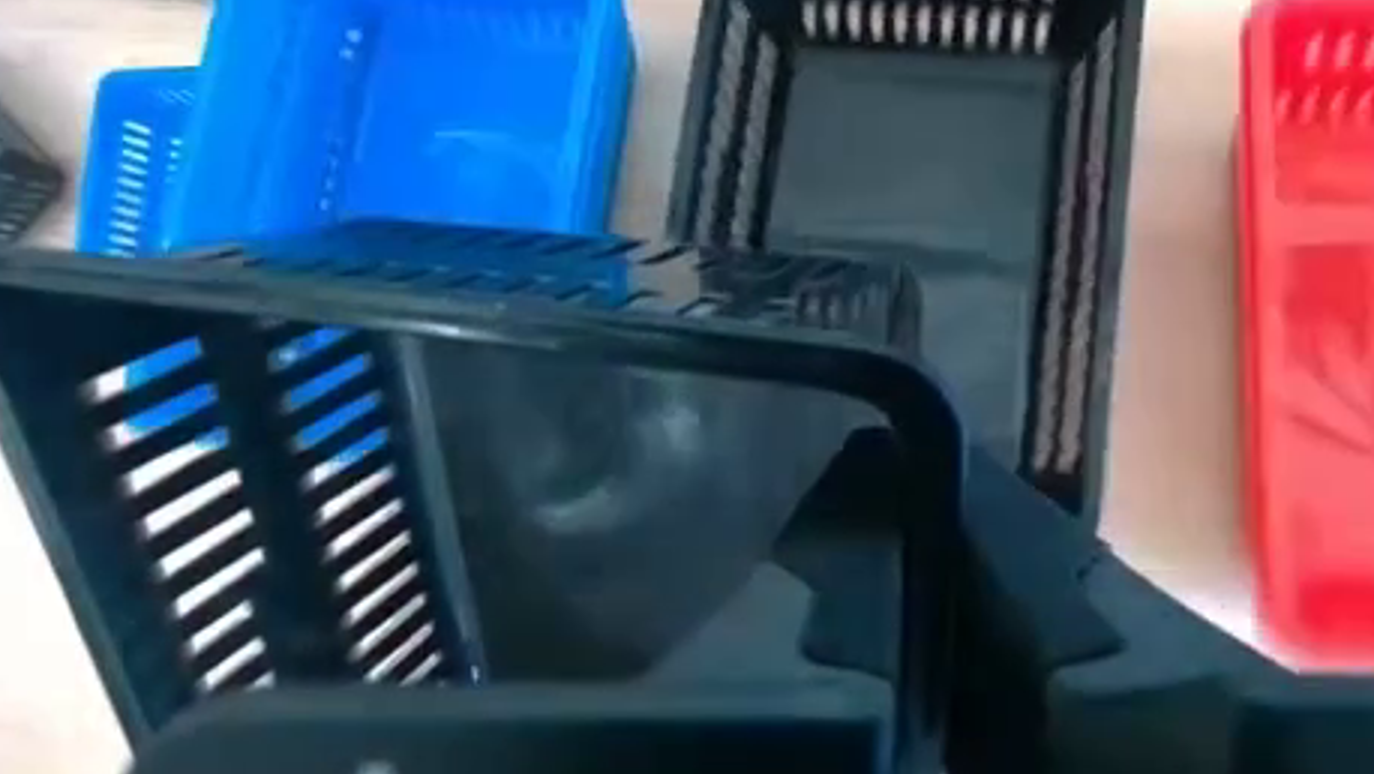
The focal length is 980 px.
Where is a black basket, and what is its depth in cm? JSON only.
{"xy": [910, 88], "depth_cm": 30.1}
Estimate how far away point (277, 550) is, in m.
0.14
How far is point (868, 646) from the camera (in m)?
0.06
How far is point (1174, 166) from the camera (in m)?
0.29
